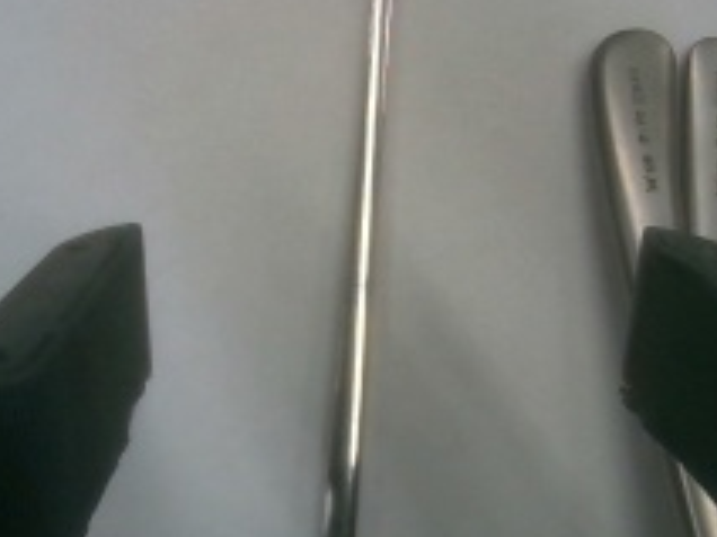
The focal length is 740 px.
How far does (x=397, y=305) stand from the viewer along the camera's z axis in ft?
0.48

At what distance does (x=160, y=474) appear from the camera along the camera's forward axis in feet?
0.45

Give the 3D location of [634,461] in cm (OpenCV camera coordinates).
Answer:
(5.2, 3.6, 14.4)

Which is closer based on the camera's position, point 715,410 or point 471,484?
point 715,410

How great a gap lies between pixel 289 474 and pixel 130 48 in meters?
0.10

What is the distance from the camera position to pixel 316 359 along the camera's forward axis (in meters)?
0.14

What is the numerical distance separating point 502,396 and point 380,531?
0.03m

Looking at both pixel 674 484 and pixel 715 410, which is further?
pixel 674 484

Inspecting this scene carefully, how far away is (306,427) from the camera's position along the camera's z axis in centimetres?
14.1

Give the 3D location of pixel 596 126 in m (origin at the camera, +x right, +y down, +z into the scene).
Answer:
(0.050, -0.030, 0.157)

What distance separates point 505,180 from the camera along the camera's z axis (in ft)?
0.51

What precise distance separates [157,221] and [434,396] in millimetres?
65

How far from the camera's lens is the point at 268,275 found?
147 mm

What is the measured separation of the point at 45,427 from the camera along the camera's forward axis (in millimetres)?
68

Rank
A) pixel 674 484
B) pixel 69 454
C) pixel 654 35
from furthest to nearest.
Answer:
pixel 654 35, pixel 674 484, pixel 69 454

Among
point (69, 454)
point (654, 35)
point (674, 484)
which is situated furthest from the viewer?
point (654, 35)

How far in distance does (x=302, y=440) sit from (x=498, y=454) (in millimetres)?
37

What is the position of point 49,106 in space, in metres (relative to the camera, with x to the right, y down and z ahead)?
(-0.066, -0.035, 0.152)

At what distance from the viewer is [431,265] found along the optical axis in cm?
15.0

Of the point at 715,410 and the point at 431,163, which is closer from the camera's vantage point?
the point at 715,410

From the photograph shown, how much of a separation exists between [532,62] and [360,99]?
0.04m

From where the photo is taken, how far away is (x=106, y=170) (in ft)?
0.49

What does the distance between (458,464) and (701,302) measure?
68 millimetres
